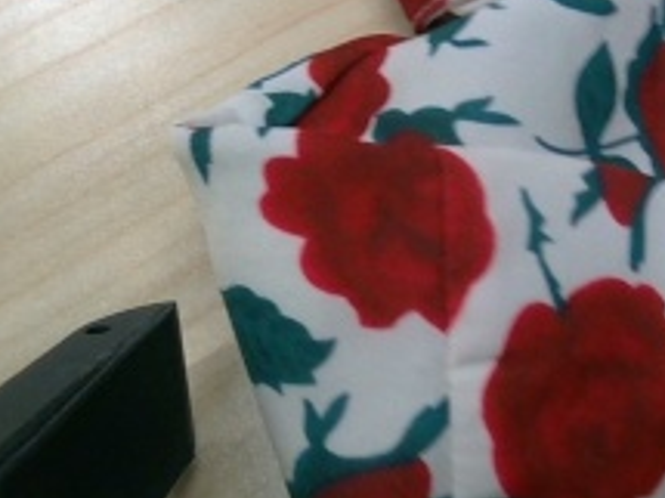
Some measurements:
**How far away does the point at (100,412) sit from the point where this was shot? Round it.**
7 cm

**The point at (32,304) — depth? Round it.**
12 cm

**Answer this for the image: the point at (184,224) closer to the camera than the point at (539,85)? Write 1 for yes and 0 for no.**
0

